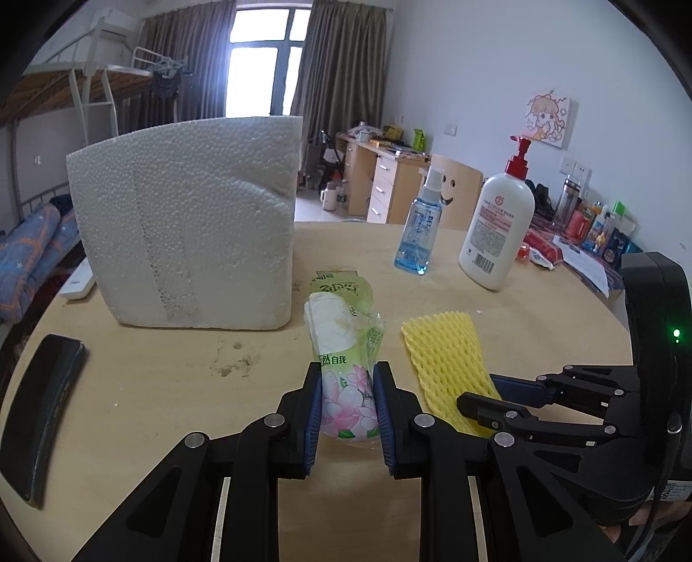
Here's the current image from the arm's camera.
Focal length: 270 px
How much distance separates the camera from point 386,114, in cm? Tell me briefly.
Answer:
Along the camera's viewing axis, point 386,114 is 267.9 centimeters out.
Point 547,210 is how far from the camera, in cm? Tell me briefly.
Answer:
The range from the camera to point 547,210 is 88.8 centimeters.
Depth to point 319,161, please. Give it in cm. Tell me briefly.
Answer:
The camera sees point 319,161 at a depth of 272.3 centimeters.
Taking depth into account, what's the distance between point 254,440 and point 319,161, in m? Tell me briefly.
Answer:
Going straight from point 254,440 to point 319,161 covers 3.127 meters.
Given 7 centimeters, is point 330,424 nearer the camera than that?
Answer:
no
